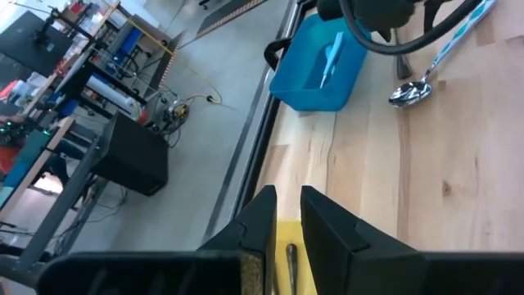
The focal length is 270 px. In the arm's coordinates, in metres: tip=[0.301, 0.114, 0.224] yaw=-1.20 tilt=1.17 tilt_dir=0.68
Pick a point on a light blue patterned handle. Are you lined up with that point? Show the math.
Light blue patterned handle: pixel (477, 16)
Going straight down, the gripper lands: below the picture
Error right in the picture ≈ 0.190 m
Error up in the picture ≈ 0.306 m
Picture right, in the arm's axes = (cos(yaw), sin(yaw)) = (cos(-1.20), sin(-1.20)) = (0.362, -0.932)
Picture up, in the arm's axes = (-sin(yaw), cos(yaw)) = (0.932, 0.362)
Move = error right * picture right + error up * picture up = 0.190 * (0.362, -0.932) + 0.306 * (0.932, 0.362) = (0.354, -0.066) m
Target = tip + move = (0.301, 0.114) + (0.354, -0.066) = (0.655, 0.048) m
Length of the move = sqrt(0.354^2 + (-0.066)^2) = 0.360 m
Lined up (within 0.02 m)? 0.360 >= 0.02, so no
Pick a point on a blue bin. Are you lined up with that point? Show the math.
Blue bin: pixel (309, 98)
Going straight down, the gripper lands: below the picture
Error right in the picture ≈ -0.052 m
Error up in the picture ≈ 0.284 m
Picture right, in the arm's axes = (cos(yaw), sin(yaw)) = (cos(-1.20), sin(-1.20)) = (0.362, -0.932)
Picture up, in the arm's axes = (-sin(yaw), cos(yaw)) = (0.932, 0.362)
Move = error right * picture right + error up * picture up = -0.052 * (0.362, -0.932) + 0.284 * (0.932, 0.362) = (0.246, 0.151) m
Target = tip + move = (0.301, 0.114) + (0.246, 0.151) = (0.547, 0.265) m
Length of the move = sqrt(0.246^2 + 0.151^2) = 0.289 m
Lined up (within 0.02 m)? 0.289 >= 0.02, so no
